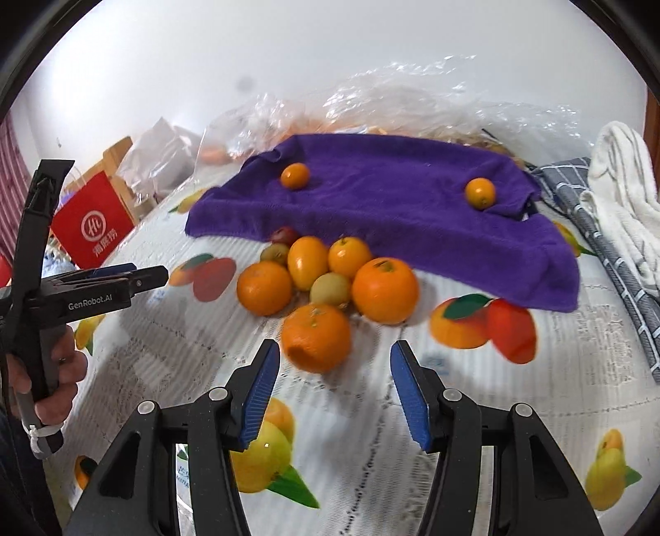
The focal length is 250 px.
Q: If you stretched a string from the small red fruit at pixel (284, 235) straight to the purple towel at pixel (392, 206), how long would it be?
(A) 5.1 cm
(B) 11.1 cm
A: B
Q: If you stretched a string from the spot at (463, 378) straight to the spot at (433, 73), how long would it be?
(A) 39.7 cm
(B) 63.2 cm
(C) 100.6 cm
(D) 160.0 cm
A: A
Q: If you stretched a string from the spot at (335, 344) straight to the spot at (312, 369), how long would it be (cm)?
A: 1.9 cm
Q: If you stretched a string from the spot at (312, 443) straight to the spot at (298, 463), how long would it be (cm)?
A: 1.5 cm
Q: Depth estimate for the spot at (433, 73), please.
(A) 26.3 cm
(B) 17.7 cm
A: A
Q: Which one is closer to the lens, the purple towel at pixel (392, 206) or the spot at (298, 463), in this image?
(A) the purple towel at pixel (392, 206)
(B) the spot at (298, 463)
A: B
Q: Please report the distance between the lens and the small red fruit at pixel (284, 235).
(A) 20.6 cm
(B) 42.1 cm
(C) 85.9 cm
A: A
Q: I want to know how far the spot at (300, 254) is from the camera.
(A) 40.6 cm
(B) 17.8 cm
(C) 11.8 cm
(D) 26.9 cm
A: B
